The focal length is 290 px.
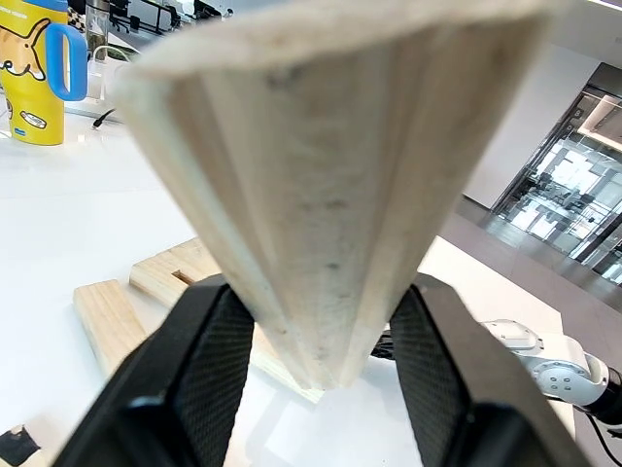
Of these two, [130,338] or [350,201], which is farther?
[130,338]

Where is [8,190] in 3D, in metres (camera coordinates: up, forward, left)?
(0.082, 0.367, 0.390)

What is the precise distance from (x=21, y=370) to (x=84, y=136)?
1.630 ft

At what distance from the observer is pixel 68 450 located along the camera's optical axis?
0.05 meters

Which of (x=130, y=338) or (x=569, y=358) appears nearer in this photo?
(x=130, y=338)

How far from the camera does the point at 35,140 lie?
469 mm

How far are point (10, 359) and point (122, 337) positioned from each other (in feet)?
0.25

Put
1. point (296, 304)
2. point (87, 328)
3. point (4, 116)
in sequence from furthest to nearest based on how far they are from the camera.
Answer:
point (4, 116) > point (87, 328) > point (296, 304)

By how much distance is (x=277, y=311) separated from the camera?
0.254ft

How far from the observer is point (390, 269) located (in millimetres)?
64

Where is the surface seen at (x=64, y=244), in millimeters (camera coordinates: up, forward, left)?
(12, 333, 285)

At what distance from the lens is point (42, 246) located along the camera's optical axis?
31.9cm

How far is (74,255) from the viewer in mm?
326

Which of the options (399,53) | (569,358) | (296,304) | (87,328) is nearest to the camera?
(399,53)

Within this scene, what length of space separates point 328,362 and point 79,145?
0.63m

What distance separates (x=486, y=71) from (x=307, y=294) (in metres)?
0.05

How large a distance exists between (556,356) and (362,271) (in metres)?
0.38

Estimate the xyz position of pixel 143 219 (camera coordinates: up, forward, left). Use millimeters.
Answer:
(51, 420, 247)

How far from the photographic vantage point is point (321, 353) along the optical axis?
0.318 ft

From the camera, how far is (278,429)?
0.845ft

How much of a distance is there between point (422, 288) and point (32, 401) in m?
0.28

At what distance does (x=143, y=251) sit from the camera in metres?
0.37

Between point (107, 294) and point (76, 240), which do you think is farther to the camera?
point (76, 240)
